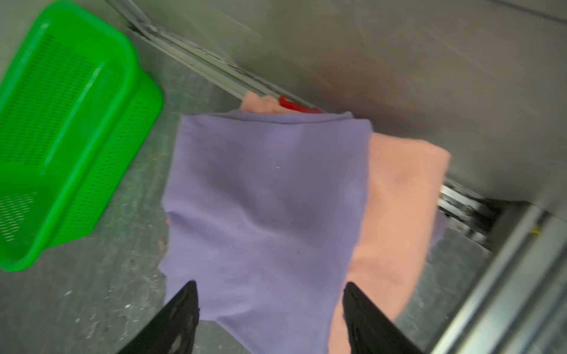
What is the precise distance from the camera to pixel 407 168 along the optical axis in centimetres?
16.8

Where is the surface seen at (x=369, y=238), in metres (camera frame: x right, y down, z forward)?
(0.085, 0.051, 0.173)

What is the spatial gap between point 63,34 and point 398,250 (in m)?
0.589

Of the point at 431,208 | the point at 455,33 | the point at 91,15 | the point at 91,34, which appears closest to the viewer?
the point at 455,33

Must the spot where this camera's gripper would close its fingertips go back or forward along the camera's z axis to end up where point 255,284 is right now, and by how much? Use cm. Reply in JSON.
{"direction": "forward", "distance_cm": 8.3}

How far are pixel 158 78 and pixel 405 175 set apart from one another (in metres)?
0.421

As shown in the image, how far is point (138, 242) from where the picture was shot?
1.143 ft

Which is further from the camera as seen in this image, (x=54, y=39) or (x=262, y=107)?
(x=54, y=39)

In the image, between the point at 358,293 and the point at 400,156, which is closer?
the point at 358,293

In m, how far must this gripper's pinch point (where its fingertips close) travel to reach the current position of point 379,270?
0.124

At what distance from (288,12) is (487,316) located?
1.185 ft

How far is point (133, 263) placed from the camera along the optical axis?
1.136 feet

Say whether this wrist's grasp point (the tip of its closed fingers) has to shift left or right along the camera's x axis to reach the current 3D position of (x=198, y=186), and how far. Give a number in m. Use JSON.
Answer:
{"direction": "left", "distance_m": 0.066}

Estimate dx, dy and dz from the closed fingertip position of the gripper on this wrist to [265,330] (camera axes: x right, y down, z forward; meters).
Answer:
(-0.005, 0.084, 0.091)

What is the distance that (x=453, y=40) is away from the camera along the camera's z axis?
0.118 m

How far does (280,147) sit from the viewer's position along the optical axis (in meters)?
0.181

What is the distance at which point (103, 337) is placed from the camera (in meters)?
0.347

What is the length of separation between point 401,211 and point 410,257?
0.037 meters

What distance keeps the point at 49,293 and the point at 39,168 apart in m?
0.240

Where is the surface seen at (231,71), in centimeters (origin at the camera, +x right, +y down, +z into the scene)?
(-7.4, -18.1, 36.2)

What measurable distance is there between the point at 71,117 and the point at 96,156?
22.7cm

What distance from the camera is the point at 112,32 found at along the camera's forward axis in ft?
0.901

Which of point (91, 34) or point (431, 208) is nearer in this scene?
point (431, 208)

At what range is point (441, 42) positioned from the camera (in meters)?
0.123

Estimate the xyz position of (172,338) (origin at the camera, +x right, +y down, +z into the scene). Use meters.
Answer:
(-0.031, 0.047, 0.062)

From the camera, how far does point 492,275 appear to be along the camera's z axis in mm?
220

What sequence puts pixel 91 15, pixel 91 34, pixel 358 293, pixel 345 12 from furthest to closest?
pixel 91 34
pixel 91 15
pixel 345 12
pixel 358 293
